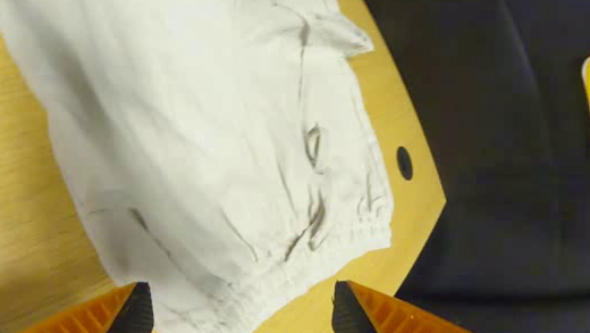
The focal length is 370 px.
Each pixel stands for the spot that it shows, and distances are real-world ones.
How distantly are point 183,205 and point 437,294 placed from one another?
1.860 ft

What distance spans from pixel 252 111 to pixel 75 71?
14.3 cm

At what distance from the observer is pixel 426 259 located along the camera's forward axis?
0.64 m

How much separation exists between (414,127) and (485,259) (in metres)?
0.30

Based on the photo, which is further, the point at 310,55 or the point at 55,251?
the point at 310,55

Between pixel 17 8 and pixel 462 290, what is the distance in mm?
734

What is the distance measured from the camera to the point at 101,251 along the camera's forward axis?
17.4 centimetres

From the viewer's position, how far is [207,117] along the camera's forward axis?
248 mm

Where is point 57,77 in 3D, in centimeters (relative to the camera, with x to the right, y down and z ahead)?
(-13.7, -5.6, 17.2)

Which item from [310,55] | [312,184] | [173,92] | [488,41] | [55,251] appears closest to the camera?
[55,251]

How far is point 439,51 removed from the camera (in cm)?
53.8

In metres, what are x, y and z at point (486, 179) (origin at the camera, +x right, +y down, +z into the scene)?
(0.338, 0.033, 0.579)

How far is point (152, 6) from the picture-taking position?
23.2 centimetres

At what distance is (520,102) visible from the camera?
0.48m

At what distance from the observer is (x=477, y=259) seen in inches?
22.99

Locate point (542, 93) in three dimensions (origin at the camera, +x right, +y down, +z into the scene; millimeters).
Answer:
(379, -108, 446)

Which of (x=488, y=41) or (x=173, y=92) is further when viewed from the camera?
(x=488, y=41)

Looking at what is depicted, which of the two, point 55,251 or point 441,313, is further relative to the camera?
point 441,313

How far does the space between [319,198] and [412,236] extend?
24.9 cm

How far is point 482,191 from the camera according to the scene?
1.942ft

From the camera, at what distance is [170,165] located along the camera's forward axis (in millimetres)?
218

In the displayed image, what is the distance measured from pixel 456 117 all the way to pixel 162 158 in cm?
51.4

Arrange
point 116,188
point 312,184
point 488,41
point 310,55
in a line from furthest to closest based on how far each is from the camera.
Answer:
point 488,41 > point 310,55 > point 312,184 > point 116,188
